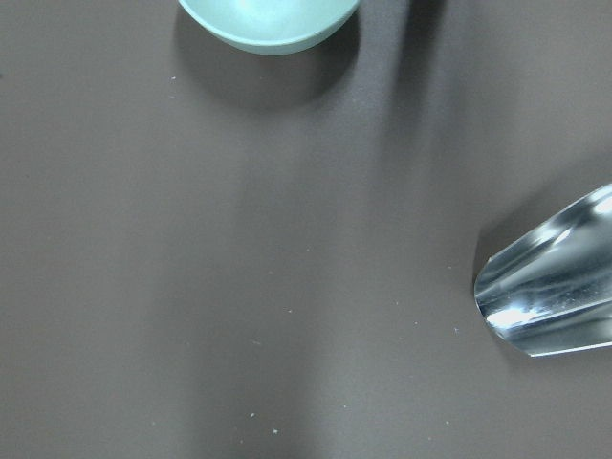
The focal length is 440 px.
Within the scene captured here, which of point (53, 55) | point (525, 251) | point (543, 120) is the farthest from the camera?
point (53, 55)

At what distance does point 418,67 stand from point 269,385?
0.248 metres

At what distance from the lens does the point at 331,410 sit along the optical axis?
0.306 metres

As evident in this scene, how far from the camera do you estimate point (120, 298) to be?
0.318 metres

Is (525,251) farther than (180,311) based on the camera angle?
No

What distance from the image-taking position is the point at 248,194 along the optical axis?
1.037 feet

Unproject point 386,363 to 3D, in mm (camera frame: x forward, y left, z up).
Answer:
(305, -55, -94)

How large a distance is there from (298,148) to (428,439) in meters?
0.220

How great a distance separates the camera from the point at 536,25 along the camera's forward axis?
0.310 m

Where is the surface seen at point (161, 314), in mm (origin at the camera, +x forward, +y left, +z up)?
(316, 104, -61)

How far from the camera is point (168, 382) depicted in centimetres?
31.3

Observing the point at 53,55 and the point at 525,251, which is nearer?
the point at 525,251

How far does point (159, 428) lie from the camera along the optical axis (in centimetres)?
31.2

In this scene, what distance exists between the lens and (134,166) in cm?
32.2

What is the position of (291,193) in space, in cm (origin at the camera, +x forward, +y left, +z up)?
(31.4, 1.1, 2.5)

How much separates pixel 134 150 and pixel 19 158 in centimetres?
8.7

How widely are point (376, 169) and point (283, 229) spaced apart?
78 millimetres

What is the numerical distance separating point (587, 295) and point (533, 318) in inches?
1.42

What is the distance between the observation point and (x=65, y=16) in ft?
1.082

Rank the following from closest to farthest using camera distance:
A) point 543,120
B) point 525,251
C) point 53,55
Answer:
1. point 525,251
2. point 543,120
3. point 53,55

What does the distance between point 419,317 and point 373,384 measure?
5.6 cm

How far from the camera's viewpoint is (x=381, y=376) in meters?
0.305
